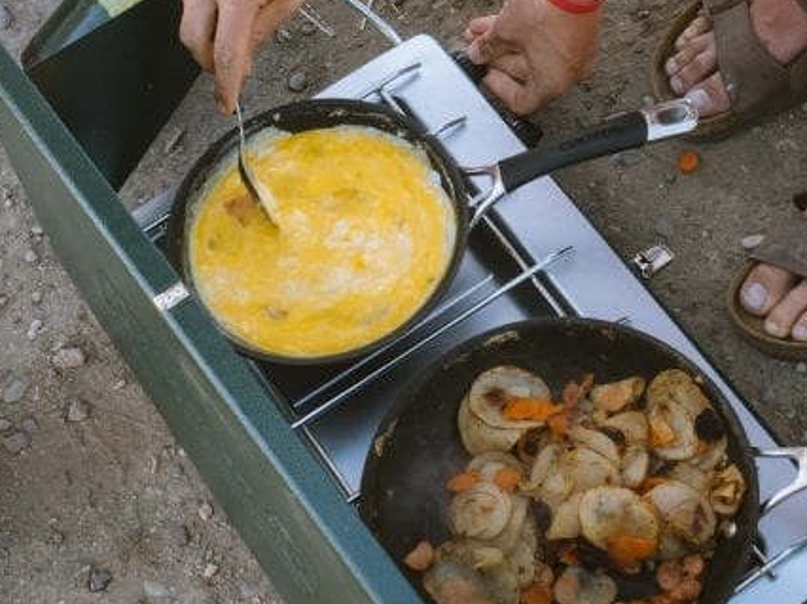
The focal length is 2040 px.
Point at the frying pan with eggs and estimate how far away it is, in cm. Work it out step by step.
Position in the image: (349, 220)
Edges: (182, 273), (690, 110)
Apparent size = √((690 - 182)² + (273 - 110)²) = 534 px
Actual size ≈ 35.1 cm
Distance = focal length · actual size / apparent size = 2040 · 35.1 / 534 = 134.1 cm
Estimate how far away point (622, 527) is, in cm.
122.8
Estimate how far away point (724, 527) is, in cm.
123.7
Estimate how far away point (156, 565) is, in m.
1.381
